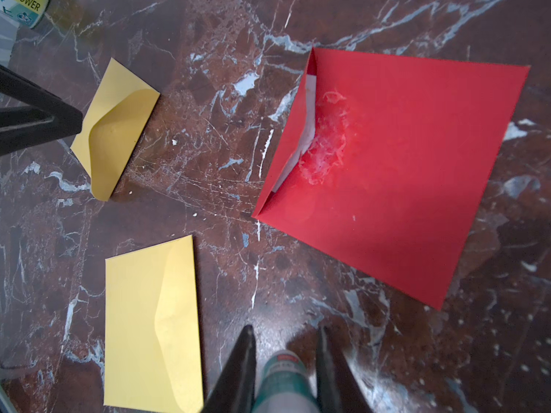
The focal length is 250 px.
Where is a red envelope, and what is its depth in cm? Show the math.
Position in the image: (398, 171)
Opposite edges: (345, 263), (421, 58)
Size in pixels = sqrt((421 - 345)^2 + (263 - 58)^2) = 219 px
Actual size ≈ 11.0 cm
Distance = focal length * actual size / size in pixels = 250 * 11.0 / 219 = 12.6 cm
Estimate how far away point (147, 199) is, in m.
0.217
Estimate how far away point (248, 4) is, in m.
0.197
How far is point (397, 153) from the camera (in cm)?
12.9
